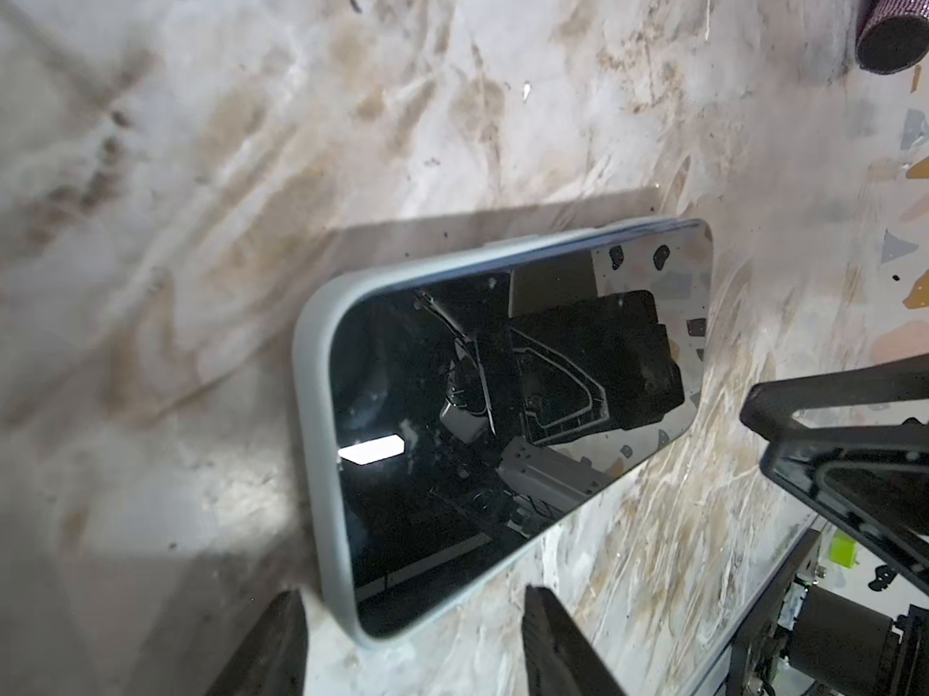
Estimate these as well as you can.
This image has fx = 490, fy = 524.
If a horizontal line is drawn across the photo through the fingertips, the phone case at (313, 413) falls above it.
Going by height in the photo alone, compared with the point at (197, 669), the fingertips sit higher.
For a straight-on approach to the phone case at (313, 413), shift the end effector 2 centimeters left and 4 centimeters up.
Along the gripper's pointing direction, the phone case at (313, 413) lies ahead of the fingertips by 1 centimeter.
